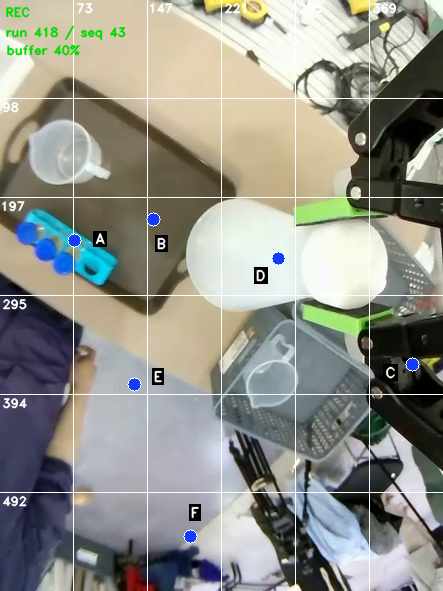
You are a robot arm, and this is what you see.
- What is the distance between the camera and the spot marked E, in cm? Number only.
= 167.2
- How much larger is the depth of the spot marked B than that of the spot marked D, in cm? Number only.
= 41.8
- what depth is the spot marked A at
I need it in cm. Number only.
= 51.0
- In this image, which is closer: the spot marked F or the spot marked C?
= spot marked C
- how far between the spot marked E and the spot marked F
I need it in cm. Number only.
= 153.9
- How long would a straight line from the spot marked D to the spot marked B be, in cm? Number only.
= 45.9
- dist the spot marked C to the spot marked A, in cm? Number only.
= 52.8
